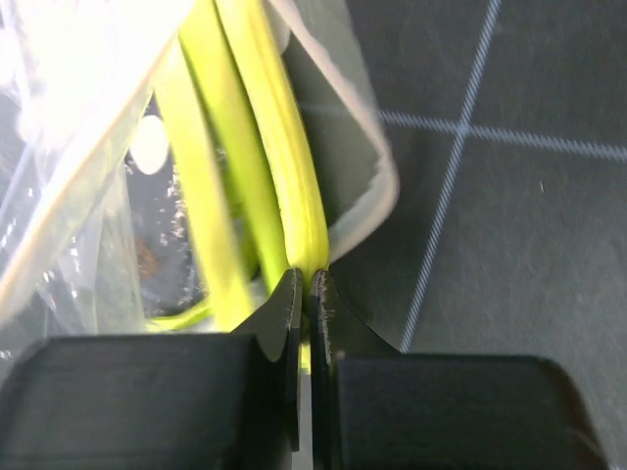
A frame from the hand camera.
Looking at pixel (66, 35) and pixel (518, 71), the camera sits closer to pixel (518, 71).
Pixel (104, 296) appears at a camera distance of 0.20 m.
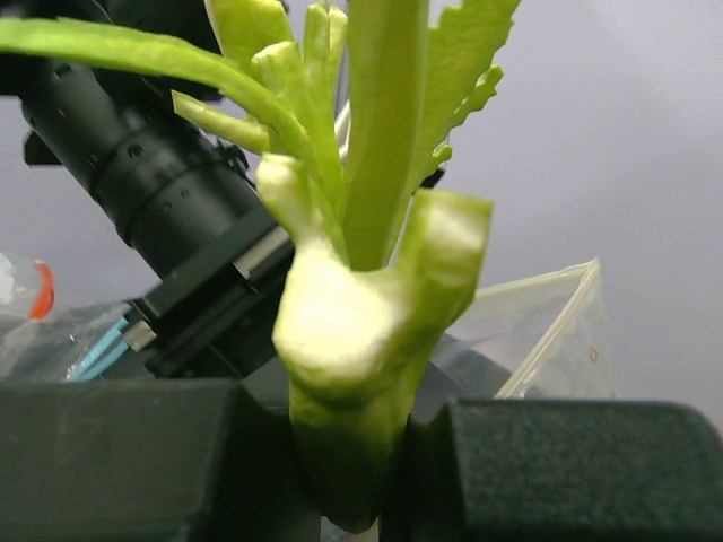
Looking at pixel (577, 259) and pixel (685, 151), the camera sits closer to pixel (685, 151).
Pixel (268, 58) appears at a camera distance of 0.08 m.
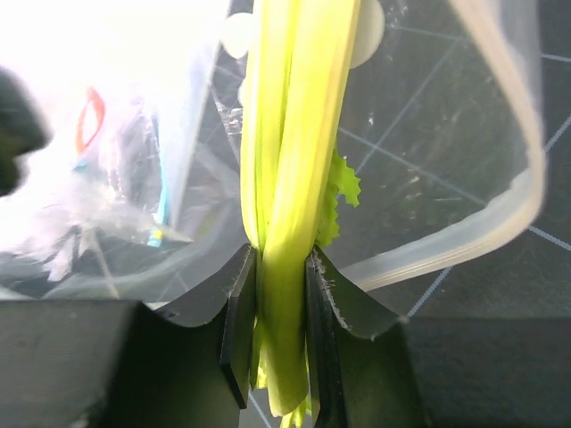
Looking at pixel (411, 189) and pixel (306, 197), the camera sits closer to pixel (306, 197).
Pixel (235, 173) appears at a camera distance of 0.38 m.
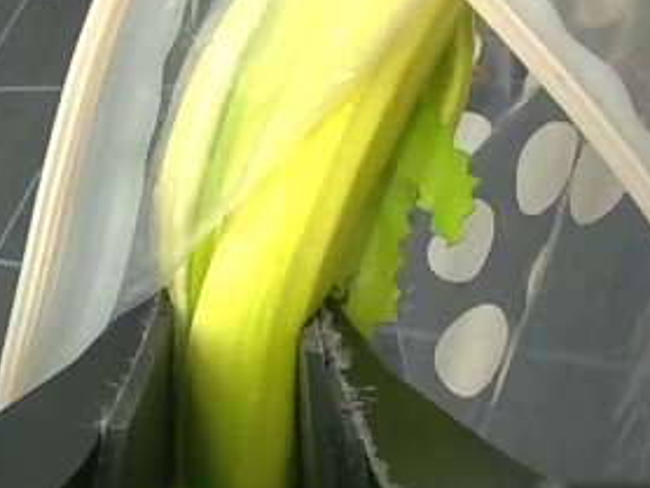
Looking at pixel (361, 155) and pixel (405, 463), the camera sits closer to pixel (405, 463).
Pixel (433, 29) appears at a camera distance of 0.13 m.
